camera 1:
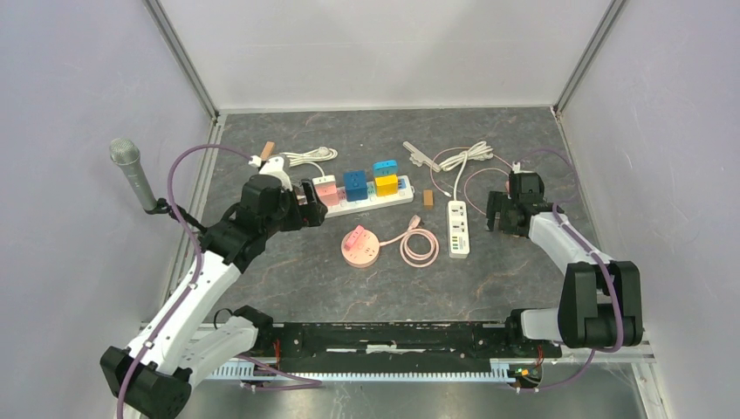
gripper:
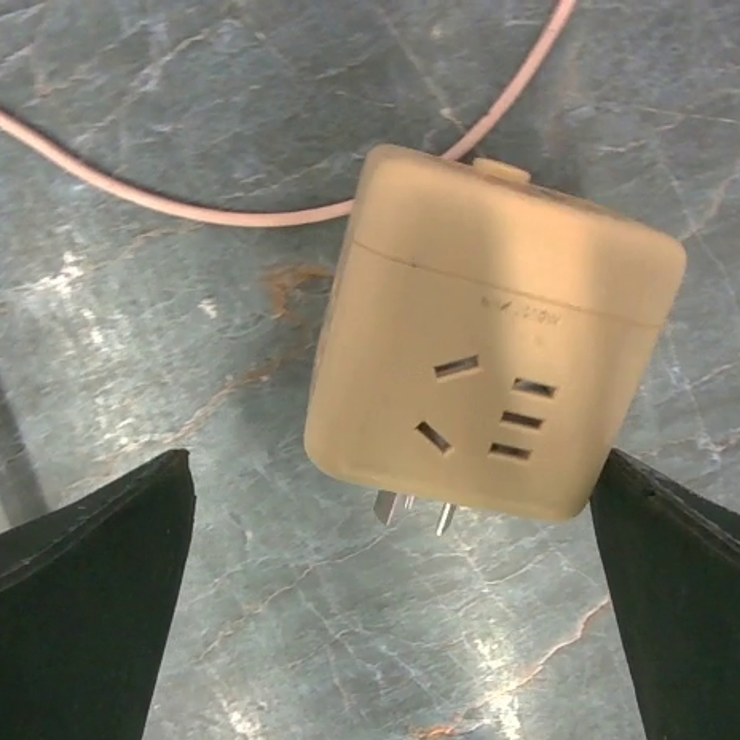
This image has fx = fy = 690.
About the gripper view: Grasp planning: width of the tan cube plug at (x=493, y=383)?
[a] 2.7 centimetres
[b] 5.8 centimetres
b
